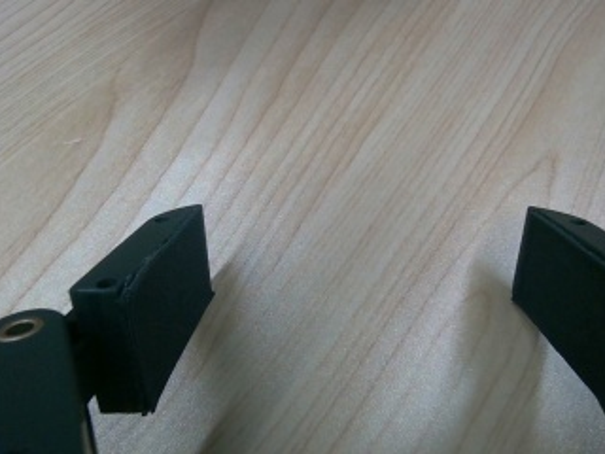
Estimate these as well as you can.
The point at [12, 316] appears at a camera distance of 6.5 cm.
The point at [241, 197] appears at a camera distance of 11.5 cm.
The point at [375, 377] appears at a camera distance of 9.2 cm.
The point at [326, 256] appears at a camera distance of 10.6 cm.
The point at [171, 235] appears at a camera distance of 7.7 cm.
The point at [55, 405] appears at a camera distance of 4.9 cm.
